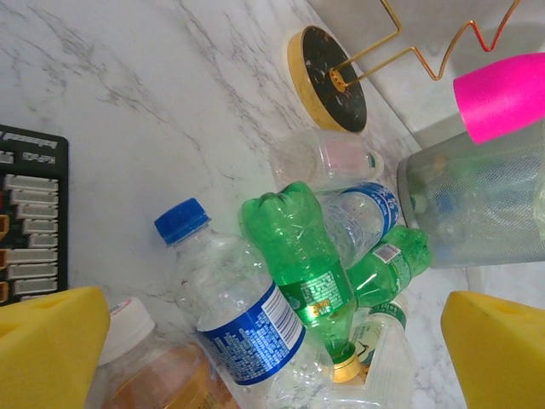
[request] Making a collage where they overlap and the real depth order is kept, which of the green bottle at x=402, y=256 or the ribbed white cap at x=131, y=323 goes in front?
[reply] The ribbed white cap
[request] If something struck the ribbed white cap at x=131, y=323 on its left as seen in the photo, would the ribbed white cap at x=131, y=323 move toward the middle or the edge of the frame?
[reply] The middle
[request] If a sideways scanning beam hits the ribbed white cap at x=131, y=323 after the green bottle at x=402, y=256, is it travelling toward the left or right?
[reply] Left
